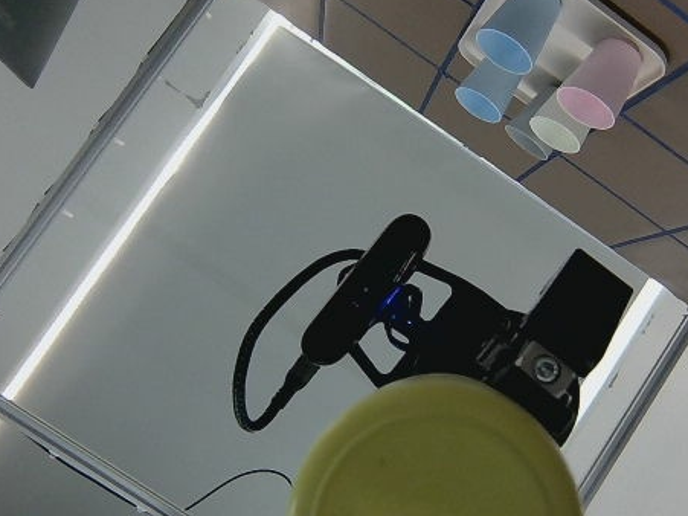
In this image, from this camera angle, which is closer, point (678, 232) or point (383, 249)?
point (383, 249)

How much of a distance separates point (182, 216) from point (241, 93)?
47.9cm

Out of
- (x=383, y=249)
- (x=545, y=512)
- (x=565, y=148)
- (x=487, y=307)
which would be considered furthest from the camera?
(x=565, y=148)

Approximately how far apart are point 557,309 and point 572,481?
4.57 inches

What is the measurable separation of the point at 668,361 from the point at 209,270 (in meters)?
1.58

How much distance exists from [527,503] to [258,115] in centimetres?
251.4

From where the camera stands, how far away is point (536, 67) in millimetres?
989

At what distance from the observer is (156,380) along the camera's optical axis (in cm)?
248.4

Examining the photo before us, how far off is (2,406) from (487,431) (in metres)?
1.40

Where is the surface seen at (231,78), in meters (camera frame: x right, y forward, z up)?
(-0.395, 2.565, 0.629)

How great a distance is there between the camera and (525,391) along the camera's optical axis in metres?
0.19

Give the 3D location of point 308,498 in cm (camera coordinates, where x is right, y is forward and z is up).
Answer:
(-0.7, 13.6, -4.7)

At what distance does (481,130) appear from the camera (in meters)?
1.31

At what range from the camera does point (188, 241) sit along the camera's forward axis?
252.3cm

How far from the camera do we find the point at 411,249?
0.34 meters

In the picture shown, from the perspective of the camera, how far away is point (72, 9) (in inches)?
54.25

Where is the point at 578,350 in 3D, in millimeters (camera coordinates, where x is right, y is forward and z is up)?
(80, 236, -31)

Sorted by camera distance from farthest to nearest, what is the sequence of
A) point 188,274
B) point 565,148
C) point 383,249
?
1. point 188,274
2. point 565,148
3. point 383,249

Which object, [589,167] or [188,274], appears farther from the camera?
[188,274]

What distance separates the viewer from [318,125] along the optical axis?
8.404ft

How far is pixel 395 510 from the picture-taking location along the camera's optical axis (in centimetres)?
13.3

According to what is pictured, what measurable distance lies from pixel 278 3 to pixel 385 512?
1366 mm
